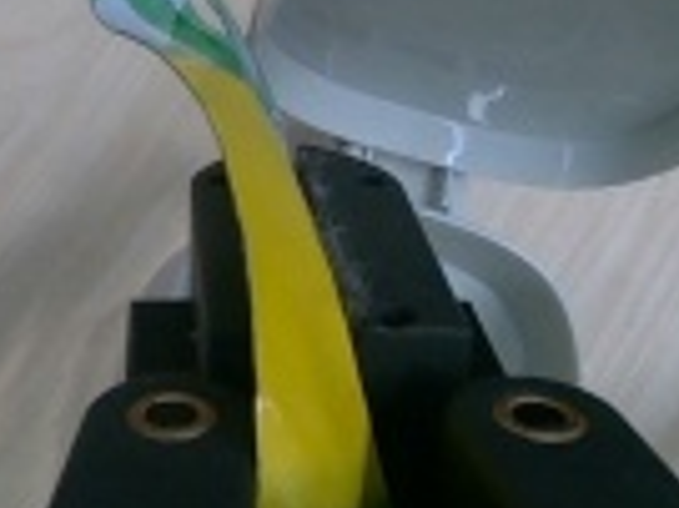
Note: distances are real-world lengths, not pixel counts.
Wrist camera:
The distance from the point at (646, 22) to the point at (198, 450) is 11.5 cm.
The z-distance from the camera to the point at (27, 248) is 27.0 cm.
Between the point at (198, 450) and the point at (646, 22), the more distant from the lens is the point at (646, 22).
Of the two, the point at (72, 329) and the point at (223, 455), the one nearest the camera is the point at (223, 455).
The camera's distance to the point at (37, 218) comes out to 27.2 cm.
